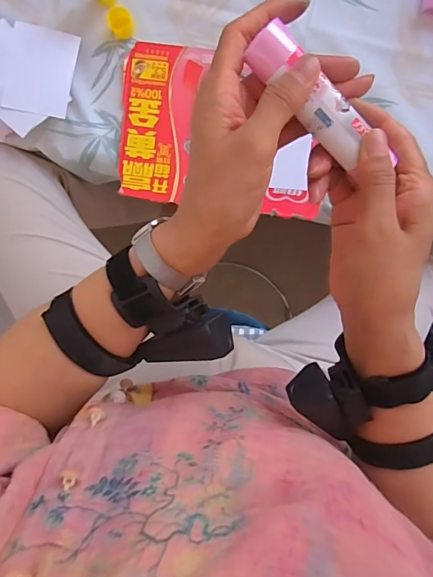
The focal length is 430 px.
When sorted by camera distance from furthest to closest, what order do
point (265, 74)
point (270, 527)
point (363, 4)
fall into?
1. point (363, 4)
2. point (265, 74)
3. point (270, 527)

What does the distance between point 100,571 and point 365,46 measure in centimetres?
61.5

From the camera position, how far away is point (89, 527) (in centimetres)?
21.6

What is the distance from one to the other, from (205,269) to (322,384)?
114 millimetres

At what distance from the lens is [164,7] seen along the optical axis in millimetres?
553

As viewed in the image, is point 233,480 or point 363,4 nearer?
point 233,480

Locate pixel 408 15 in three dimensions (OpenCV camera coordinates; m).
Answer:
(0.248, -0.354, 0.533)

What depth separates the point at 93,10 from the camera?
1.808 ft

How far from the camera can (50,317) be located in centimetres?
30.3

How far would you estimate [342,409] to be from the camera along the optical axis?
309 millimetres

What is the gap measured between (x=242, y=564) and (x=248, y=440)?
0.08m

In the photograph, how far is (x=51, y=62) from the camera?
0.53m

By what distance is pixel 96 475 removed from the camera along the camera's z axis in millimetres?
243

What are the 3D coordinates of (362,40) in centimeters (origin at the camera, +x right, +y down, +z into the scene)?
(19.3, -32.7, 54.6)

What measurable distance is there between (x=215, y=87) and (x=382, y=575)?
0.28 meters

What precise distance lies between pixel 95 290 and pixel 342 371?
0.19 meters

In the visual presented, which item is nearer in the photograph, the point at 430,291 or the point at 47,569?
the point at 47,569

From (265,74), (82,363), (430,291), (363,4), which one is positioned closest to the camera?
(265,74)

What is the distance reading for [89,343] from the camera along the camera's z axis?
306 millimetres

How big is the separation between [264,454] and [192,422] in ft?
0.17

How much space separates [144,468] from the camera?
0.25 meters

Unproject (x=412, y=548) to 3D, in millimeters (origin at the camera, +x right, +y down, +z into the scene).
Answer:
(119, 157, 266)

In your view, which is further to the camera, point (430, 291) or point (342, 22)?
point (430, 291)
